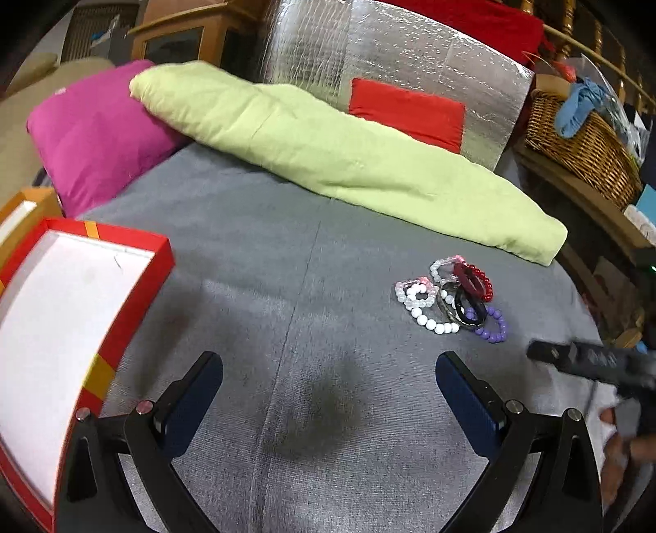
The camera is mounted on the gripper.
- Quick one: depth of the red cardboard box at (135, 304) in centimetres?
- Looks like 14.6cm.
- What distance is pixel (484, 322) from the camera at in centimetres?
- The depth is 23.9cm.
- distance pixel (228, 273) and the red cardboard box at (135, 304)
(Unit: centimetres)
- Roughly 9.1cm in a straight line.
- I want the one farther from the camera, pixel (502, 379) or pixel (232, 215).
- Pixel (232, 215) sits farther back.
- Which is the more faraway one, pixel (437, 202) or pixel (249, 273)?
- Pixel (437, 202) is more distant.
